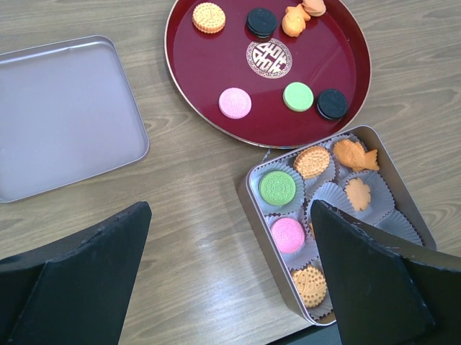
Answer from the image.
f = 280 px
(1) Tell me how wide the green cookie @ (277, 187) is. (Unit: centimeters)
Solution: 4.5 cm.
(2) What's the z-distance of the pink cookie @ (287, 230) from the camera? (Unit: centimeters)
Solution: 34.5 cm.
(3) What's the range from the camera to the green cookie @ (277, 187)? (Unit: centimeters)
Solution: 35.1 cm.
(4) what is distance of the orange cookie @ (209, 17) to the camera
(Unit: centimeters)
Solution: 39.8 cm.
